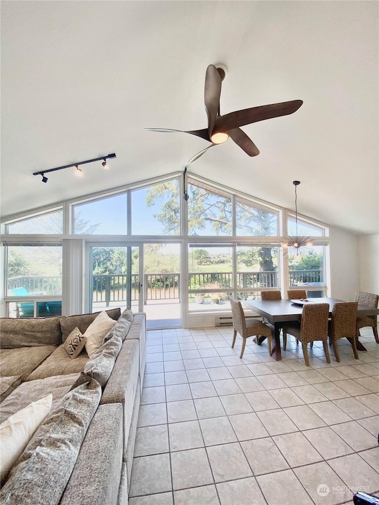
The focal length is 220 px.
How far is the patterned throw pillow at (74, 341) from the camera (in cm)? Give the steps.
Edge pixels: (82, 334), (68, 355)
Real size ≈ 28.3 cm
Size in pixels = √((82 − 68)² + (355 − 334)²) = 25 px
Distance = focal length × real size ÷ size in pixels = 220 × 28.3 ÷ 25 = 249.0 cm
